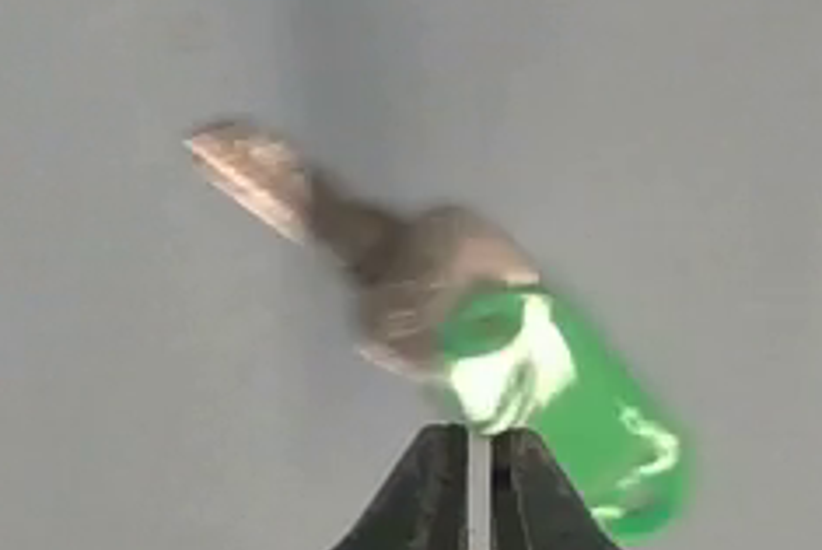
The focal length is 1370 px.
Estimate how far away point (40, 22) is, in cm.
19.5
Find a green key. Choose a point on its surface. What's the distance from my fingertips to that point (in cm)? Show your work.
Where the fingertips would meet: at (476, 458), depth ≈ 14.9 cm
Green key: at (459, 313), depth ≈ 21.0 cm
Forward = object depth − fingertip depth = 21.0 − 14.9 = 6.1 cm
Right of the fingertips ≈ -0.3 cm
Down from the fingertips ≈ -1.5 cm
Distance = √(forward² + right² + down²) = √(6.1² + (-0.3)² + (-1.5)²) = 6.3 cm
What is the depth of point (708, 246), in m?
0.210
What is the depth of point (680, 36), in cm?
20.1
